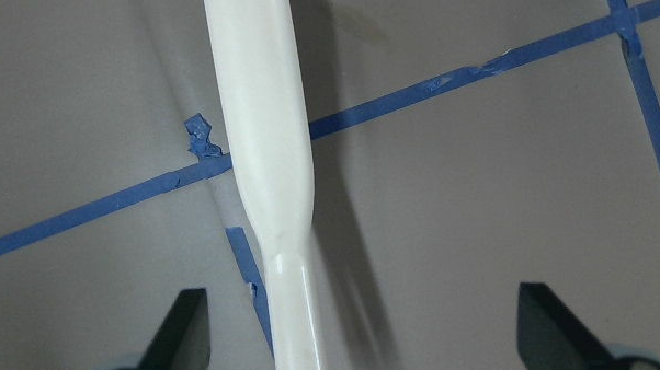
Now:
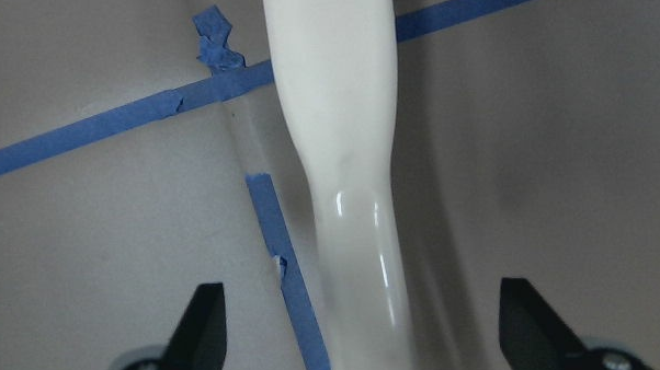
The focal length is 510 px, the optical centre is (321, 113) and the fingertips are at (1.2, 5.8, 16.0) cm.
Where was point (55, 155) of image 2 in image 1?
[93, 219]
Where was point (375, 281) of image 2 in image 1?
[303, 315]
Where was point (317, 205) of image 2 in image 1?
[264, 262]
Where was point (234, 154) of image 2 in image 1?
[217, 215]
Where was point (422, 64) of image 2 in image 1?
[343, 149]
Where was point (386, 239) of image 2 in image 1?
[309, 288]
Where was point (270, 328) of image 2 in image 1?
[247, 332]
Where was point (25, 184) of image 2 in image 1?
[74, 239]
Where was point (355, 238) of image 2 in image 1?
[289, 286]
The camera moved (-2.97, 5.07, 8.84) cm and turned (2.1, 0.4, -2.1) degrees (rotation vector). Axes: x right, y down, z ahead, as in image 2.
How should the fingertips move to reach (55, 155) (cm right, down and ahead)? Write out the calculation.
Same point in image 1: (93, 219)
Lens distortion: small
With the camera's turn undone = (93, 219) rotated by (-2.1, -0.4, 2.1) degrees = (83, 230)
Shift in y = 230 - 155 = 75 px
Pixels from centre = 230 - 113 = 117 px
Depth = (focal length * move down - pixels from centre * move ahead) / shift = (510 * 5.07 - 117 * 8.84) / 75 = (2585.7 - 1034.28) / 75 = 1551.42 / 75 = 20.7 cm
Right of the camera = (x - centre x) * depth / focal length = (55 - 321) * 20.7 / 510 = -10.8 cm
Down from the camera = (y - centre y) * depth / focal length = (155 - 113) * 20.7 / 510 = 1.7 cm
Offset = (right, down, depth) - fingertips = (-10.8, 1.7, 20.7) - (1.2, 5.8, 16.0) = (-12.0, -4.1, 4.7) cm
Between the fingers? no
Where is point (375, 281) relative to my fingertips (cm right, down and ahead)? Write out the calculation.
Same point in image 1: (303, 315)
Lens distortion: small
With the camera's turn undone = (303, 315) rotated by (-2.1, -0.4, 2.1) degrees = (291, 336)
Shift in x = 291 - 375 = -84 px
Pixels from centre = 291 - 321 = -30 px
Depth = (focal length * move right - pixels from centre * move ahead) / shift = (510 * (-2.97) - (-30) * 8.84) / (-84) = (-1514.7 - (-265.2)) / (-84) = -1249.5 / (-84) = 14.9 cm
Right of the camera = (x - centre x) * depth / focal length = (375 - 321) * 14.9 / 510 = 1.6 cm
Down from the camera = (y - centre y) * depth / focal length = (281 - 113) * 14.9 / 510 = 4.9 cm
Offset = (right, down, depth) - fingertips = (1.6, 4.9, 14.9) - (1.2, 5.8, 16.0) = (0.4, -0.9, -1.1) cm
Between the fingers? yes
